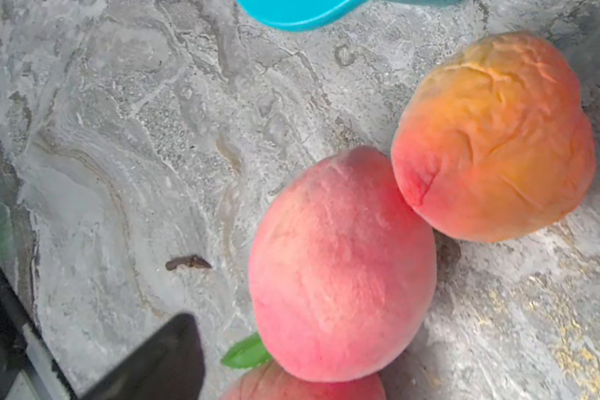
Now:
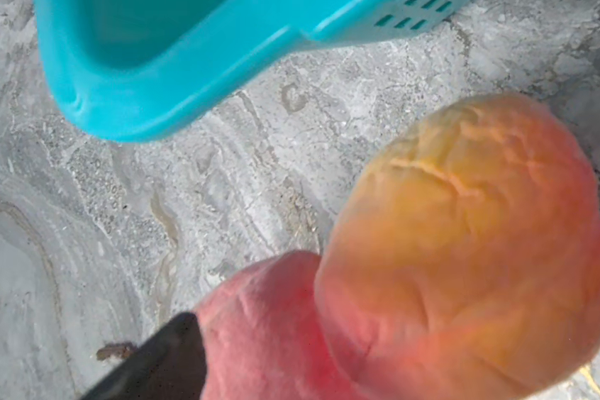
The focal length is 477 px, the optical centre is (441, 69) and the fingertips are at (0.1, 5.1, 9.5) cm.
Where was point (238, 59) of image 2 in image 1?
out of view
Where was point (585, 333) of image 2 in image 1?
[570, 175]
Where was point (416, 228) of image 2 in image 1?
[467, 99]
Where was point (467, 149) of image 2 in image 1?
[498, 55]
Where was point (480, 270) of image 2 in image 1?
[507, 123]
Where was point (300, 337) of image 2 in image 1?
[376, 189]
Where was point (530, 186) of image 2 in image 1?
[538, 76]
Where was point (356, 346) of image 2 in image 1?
[424, 177]
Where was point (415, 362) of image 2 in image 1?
[463, 185]
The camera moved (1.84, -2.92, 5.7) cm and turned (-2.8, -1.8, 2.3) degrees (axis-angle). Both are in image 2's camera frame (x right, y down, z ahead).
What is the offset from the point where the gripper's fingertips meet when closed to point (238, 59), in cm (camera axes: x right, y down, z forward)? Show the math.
Same point in image 1: out of view, so can't triangulate
Estimated depth ≈ 7.8 cm
Right of the camera = (x - centre x) · depth / focal length = (238 - 441) · 7.8 / 477 = -3.3 cm
Down from the camera = (y - centre y) · depth / focal length = (59 - 69) · 7.8 / 477 = -0.2 cm
From the fingertips = (right, down, depth) - fingertips = (-3.3, -0.2, 7.8) - (0.1, 5.1, 9.5) = (-3.4, -5.3, -1.7) cm
Would the fingertips close on that exact spot? no
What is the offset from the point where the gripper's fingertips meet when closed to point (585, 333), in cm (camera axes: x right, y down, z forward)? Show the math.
Same point in image 1: (570, 175)
Lens distortion: small
Without the rotation = (570, 175) rotated by (2.8, 1.8, -2.3) degrees = (589, 146)
Shift in y = 146 - 333 = -187 px
Pixels from centre = 146 - 69 = 77 px
Depth = (focal length · move down - pixels from centre · move ahead) / shift = (477 · (-2.92) - 77 · 5.7) / (-187) = (-1392.84 - 438.9) / (-187) = -1831.74 / (-187) = 9.8 cm
Right of the camera ≈ 3.0 cm
Down from the camera ≈ 5.1 cm
From the fingertips = (right, down, depth) - fingertips = (3.0, 5.1, 9.8) - (0.1, 5.1, 9.5) = (2.9, 0.0, 0.3) cm
Would the fingertips close on that exact spot? maybe
